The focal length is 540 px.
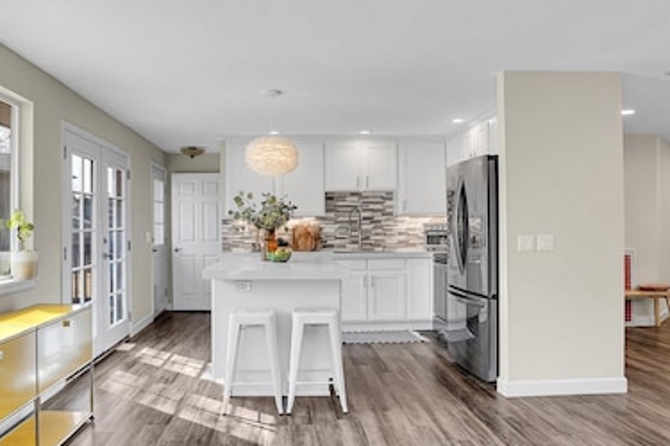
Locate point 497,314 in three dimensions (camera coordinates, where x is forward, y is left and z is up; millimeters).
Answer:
(4190, -1194, -688)

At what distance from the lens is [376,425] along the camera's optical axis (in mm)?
3400

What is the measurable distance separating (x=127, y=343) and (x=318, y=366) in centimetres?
256

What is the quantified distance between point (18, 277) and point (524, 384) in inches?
139

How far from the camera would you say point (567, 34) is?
3.31m

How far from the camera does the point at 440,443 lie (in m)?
3.16

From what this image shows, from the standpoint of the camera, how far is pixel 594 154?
4.14 m

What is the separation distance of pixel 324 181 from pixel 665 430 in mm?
4133

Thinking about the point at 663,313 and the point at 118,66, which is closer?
the point at 118,66

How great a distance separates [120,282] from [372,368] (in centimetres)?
275

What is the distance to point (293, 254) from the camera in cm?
522

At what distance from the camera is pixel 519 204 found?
13.4 ft

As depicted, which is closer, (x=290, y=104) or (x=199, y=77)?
(x=199, y=77)

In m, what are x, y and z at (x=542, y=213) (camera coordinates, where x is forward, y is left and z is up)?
(4.10, -1.48, 0.07)

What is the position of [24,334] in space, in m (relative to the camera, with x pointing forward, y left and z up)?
(2.51, 1.52, -0.55)

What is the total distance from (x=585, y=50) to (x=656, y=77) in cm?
110

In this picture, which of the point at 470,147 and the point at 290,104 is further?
the point at 470,147

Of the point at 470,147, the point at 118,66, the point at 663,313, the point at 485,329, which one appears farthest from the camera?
the point at 663,313

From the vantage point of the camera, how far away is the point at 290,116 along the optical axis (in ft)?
17.7

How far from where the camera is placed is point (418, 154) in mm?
6704

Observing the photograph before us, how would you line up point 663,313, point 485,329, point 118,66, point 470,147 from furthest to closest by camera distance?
point 663,313
point 470,147
point 485,329
point 118,66

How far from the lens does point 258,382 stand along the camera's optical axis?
3949 mm

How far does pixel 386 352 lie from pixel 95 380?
2673mm
